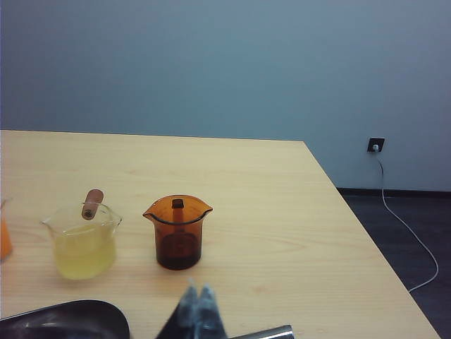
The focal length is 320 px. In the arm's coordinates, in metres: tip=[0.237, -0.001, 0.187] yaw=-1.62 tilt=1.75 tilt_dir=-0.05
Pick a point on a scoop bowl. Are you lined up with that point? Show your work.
Scoop bowl: pixel (70, 322)
Where the gripper would land if lowered vertically: below the image
Error right in the image ~ -0.100 m
Error up in the image ~ 0.096 m
Image right, in the arm's axes = (cos(yaw), sin(yaw)) = (cos(-1.62), sin(-1.62)) = (-0.049, -0.999)
Image up, in the arm's axes = (-sin(yaw), cos(yaw)) = (0.999, -0.049)
Move = error right * image right + error up * image up = -0.100 * (-0.049, -0.999) + 0.096 * (0.999, -0.049) = (0.101, 0.095) m
Target = tip + move = (0.237, -0.001) + (0.101, 0.095) = (0.338, 0.094) m
Length of the move = sqrt(0.101**2 + 0.095**2) = 0.139 m
Lined up (within 0.02 m)? 0.139 >= 0.02, so no
